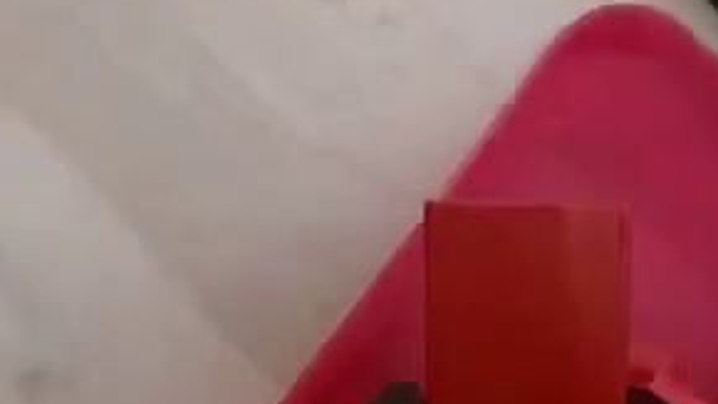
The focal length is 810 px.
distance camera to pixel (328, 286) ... 213 mm.
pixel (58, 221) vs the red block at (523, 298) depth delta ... 125 mm.
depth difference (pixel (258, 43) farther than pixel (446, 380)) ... 129 mm.
